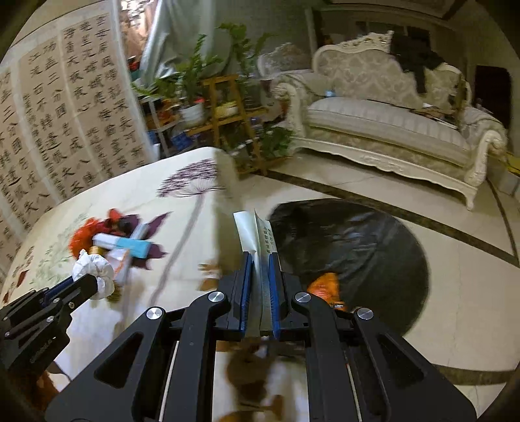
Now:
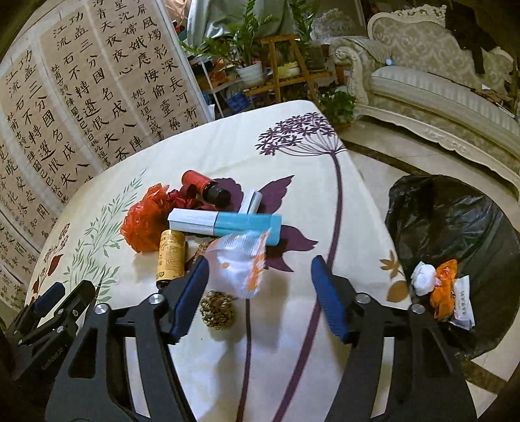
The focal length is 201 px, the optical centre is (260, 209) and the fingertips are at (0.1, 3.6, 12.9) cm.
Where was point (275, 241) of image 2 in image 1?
[139, 254]
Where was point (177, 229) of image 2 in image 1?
[97, 246]
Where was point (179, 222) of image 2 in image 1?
[98, 241]
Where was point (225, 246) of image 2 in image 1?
[110, 255]
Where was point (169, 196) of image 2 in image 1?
[97, 226]
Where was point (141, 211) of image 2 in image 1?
[79, 235]
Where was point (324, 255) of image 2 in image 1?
[166, 261]
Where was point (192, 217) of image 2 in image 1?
[105, 239]
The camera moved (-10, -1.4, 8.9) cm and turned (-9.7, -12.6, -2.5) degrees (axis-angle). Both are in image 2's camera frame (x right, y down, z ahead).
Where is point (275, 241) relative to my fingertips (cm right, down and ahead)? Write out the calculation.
Match in image 1: (139, 254)
Lens distortion: too large to triangulate
Estimated depth ~ 14.1 cm
Right of the camera = (x - centre x) * depth / focal length = (275 - 260) * 14.1 / 201 = 1.1 cm
Down from the camera = (y - centre y) * depth / focal length = (241 - 209) * 14.1 / 201 = 2.2 cm
From the fingertips = (right, down, depth) - fingertips = (1.1, 2.2, 14.1) - (0.1, 3.6, 12.9) = (1.0, -1.4, 1.2) cm
Between the fingers? no
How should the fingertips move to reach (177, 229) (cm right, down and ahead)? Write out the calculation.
Match in image 1: (97, 246)
Lens distortion: too large to triangulate
Estimated depth ~ 15.7 cm
Right of the camera ~ -7.0 cm
Down from the camera ~ 1.7 cm
From the fingertips = (right, down, depth) - fingertips = (-7.0, 1.7, 15.7) - (0.1, 3.6, 12.9) = (-7.1, -1.9, 2.8) cm
Between the fingers? no
